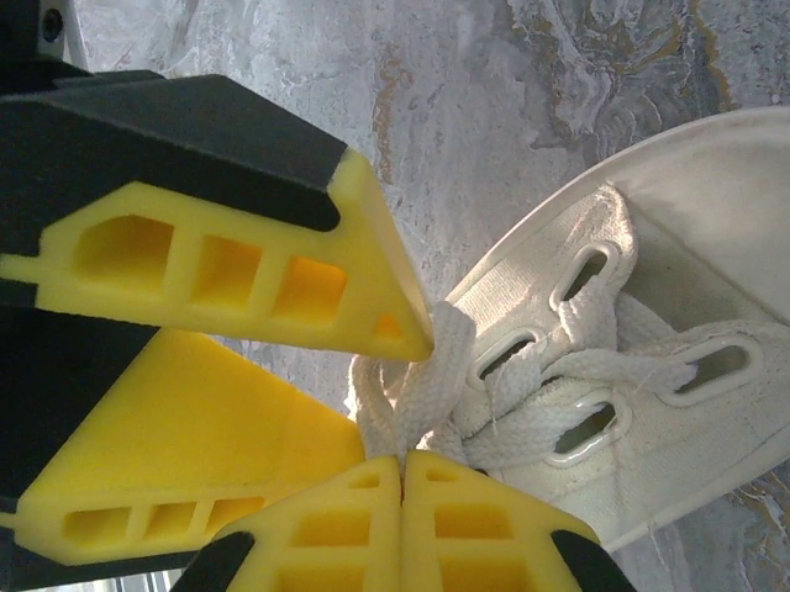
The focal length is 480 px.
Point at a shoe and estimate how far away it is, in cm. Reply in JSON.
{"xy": [612, 395], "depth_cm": 11.3}
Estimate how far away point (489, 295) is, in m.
0.138
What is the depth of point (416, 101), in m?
0.224
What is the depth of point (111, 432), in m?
0.089
